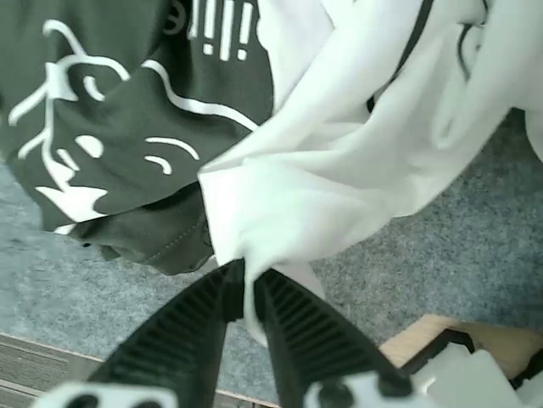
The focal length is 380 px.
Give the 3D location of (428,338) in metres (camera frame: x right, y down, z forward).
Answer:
(0.095, 0.080, 0.231)

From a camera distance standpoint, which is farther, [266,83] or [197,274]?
[197,274]

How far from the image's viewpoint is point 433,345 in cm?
23.0

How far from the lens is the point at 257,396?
0.258 metres

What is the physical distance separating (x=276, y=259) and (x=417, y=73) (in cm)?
8.2

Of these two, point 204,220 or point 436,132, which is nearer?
point 436,132

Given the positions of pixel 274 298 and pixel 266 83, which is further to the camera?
pixel 266 83

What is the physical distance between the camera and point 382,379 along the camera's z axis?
77 millimetres

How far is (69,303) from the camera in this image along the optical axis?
26.6cm

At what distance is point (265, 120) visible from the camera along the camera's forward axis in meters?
0.142

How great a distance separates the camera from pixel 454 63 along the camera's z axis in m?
0.136

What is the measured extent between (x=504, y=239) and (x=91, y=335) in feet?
0.888

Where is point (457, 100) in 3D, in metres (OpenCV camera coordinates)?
(0.069, -0.038, 0.141)

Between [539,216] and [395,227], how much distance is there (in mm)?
75

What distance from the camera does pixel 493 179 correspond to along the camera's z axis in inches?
8.14

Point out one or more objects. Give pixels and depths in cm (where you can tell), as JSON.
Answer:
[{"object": "dark shirt", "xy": [109, 110]}, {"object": "white shirt", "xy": [340, 171], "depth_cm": 14.4}]

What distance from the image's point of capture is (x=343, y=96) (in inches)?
5.27
